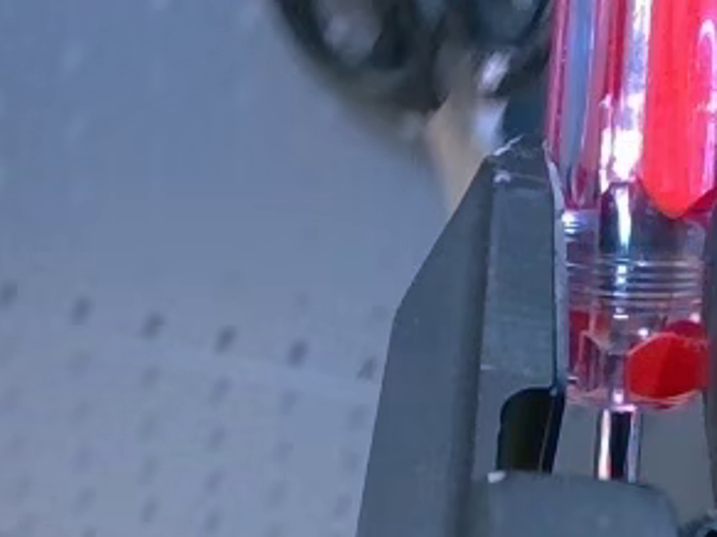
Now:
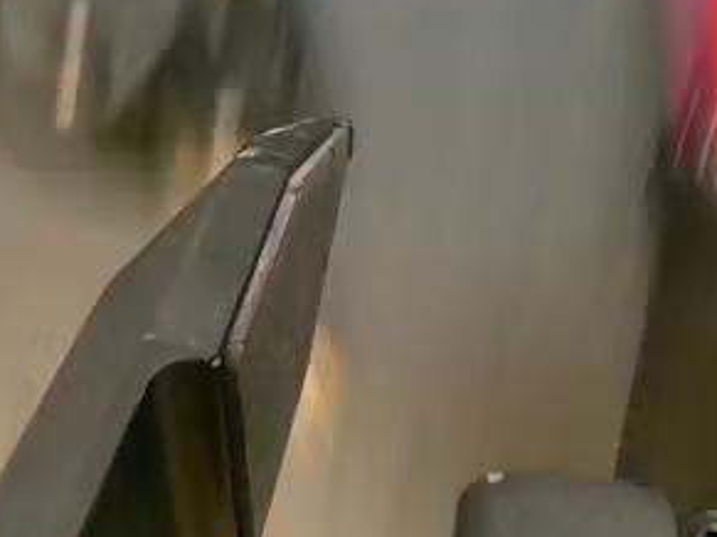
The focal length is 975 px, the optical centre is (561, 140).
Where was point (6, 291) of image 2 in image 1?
[242, 233]
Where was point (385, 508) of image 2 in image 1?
hidden
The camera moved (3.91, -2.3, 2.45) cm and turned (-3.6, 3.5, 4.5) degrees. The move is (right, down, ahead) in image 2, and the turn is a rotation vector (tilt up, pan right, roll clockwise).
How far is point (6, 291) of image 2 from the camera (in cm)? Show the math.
Match in image 1: (242, 233)
Lens distortion: small
Without the rotation = (242, 233) rotated by (3.6, -3.5, -4.5) degrees = (183, 200)
Shift in x = 183 - 6 = 177 px
Pixels from centre = 183 - 561 = -378 px
Depth = (focal length * move right - pixels from centre * move ahead) / shift = (975 * 3.91 - (-378) * 2.45) / 177 = (3812.25 - (-926.1)) / 177 = 4738.35 / 177 = 26.8 cm
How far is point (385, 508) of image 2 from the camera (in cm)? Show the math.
Match in image 1: hidden, so can't triangulate
Depth: about 32.1 cm
